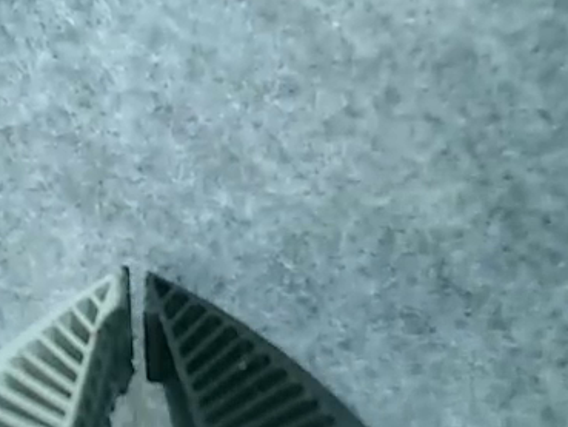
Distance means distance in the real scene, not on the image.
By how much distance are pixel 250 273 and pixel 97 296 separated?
1.14 inches

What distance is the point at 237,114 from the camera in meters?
0.126

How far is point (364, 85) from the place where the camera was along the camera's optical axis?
126 mm

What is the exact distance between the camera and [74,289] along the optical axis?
128 millimetres

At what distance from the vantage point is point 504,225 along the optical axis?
13.1cm

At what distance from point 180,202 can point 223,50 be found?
29 millimetres

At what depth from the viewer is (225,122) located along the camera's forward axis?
0.412ft

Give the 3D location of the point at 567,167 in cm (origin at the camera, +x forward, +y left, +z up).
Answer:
(13.0, -5.0, 0.8)

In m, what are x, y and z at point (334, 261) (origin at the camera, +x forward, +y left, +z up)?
(0.131, -0.009, -0.009)

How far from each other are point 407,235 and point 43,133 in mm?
69

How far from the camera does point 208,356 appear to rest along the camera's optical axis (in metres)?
0.106

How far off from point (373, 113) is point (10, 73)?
0.217 ft

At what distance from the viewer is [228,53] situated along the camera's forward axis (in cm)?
12.4

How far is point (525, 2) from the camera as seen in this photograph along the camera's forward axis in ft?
0.412

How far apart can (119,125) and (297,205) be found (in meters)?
0.036

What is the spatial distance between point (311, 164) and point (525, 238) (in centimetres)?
4.1

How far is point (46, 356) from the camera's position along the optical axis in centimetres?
10.2

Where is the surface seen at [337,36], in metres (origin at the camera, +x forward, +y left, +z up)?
(0.124, -0.009, 0.031)
